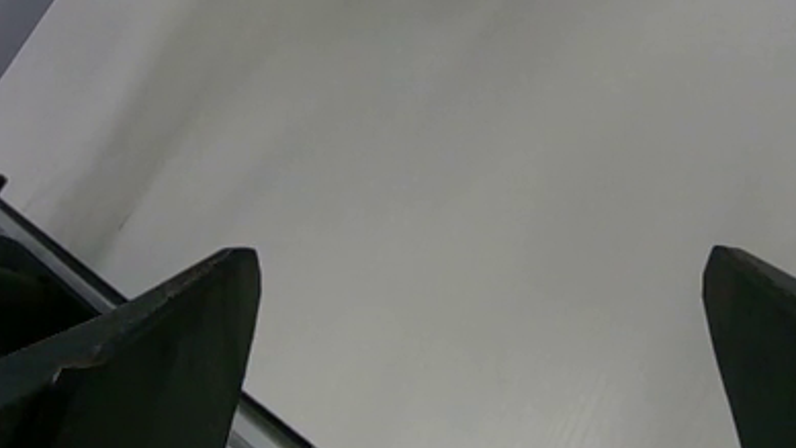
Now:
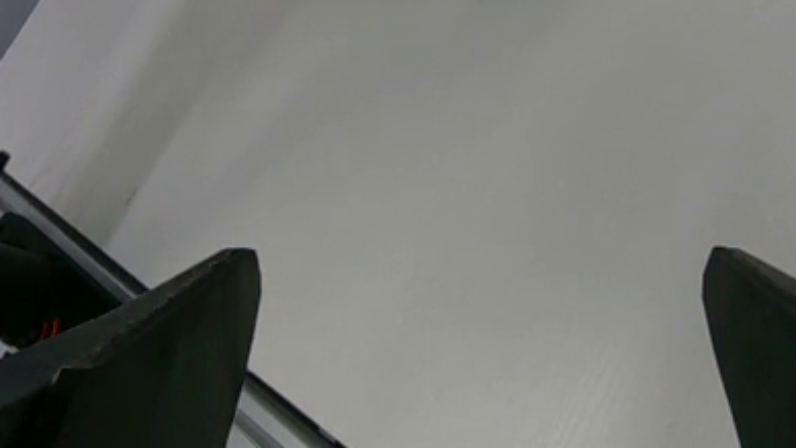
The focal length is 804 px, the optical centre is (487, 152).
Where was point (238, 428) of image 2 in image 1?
[232, 446]
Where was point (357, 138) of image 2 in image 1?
[351, 161]
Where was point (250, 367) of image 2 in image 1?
[245, 384]
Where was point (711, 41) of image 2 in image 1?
[697, 66]
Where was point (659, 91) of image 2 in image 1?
[648, 113]
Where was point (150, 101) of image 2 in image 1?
[145, 126]
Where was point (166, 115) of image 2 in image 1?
[161, 140]
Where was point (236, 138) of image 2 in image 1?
[231, 162]
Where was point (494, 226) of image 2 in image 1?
[487, 246]
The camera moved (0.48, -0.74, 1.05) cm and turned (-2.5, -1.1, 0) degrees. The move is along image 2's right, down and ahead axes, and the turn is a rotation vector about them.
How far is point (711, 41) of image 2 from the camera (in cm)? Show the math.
Same point in image 1: (697, 66)
Lens distortion: small
Without the rotation = (697, 66) rotated by (2.5, 1.1, 0) degrees = (715, 30)
Disparity in y = 30 − 41 = -11 px
Pixels from centre = 30 − 152 = -122 px
Depth = (focal length × move down − pixels from centre × move ahead) ÷ disparity = (804 × (-0.74) − (-122) × 1.05) ÷ (-11) = (-594.96 − (-128.1)) ÷ (-11) = -466.86 ÷ (-11) = 42.4 cm
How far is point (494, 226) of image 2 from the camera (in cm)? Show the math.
Same point in image 1: (487, 246)
Lens distortion: small
Without the rotation = (487, 246) rotated by (2.5, 1.1, 0) degrees = (502, 211)
Disparity in y = 211 − 226 = -15 px
Pixels from centre = 211 − 152 = 59 px
Depth = (focal length × move down − pixels from centre × move ahead) ÷ disparity = (804 × (-0.74) − 59 × 1.05) ÷ (-15) = (-594.96 − 61.95) ÷ (-15) = -656.91 ÷ (-15) = 43.8 cm
